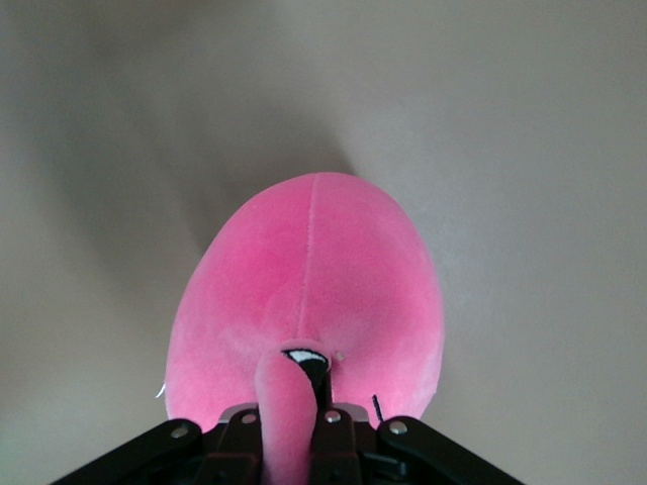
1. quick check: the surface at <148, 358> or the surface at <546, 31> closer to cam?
The surface at <546, 31>, I think.
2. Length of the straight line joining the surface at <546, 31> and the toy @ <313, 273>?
They're about 33cm apart.
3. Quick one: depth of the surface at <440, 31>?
The camera is 35cm from the surface at <440, 31>.
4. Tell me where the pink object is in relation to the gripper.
Between the gripper's black jaws
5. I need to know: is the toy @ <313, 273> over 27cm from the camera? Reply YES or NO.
NO
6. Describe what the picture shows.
A pink plush toy with a seam down its rounded body is at the black jaws of a gripper, against a plain greyish background.
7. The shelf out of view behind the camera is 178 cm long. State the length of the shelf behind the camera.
The shelf is 178 cm long.
